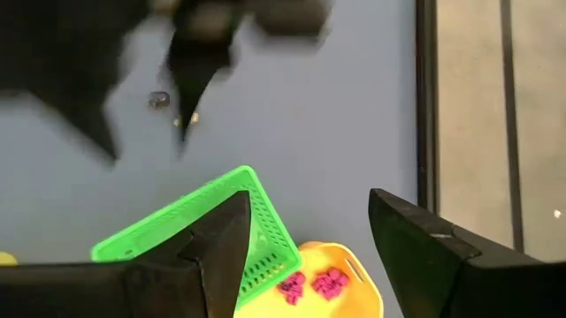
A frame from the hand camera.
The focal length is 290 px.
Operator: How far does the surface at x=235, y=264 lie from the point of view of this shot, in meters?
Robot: 0.084 m.
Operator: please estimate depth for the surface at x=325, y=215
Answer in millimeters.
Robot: 342 mm.
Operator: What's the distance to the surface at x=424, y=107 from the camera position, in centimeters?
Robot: 37.3 cm.
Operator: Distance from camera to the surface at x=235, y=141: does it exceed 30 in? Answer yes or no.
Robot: No.
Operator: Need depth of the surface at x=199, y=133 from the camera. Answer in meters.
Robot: 0.315 m.
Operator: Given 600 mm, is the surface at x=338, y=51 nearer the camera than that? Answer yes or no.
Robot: Yes.
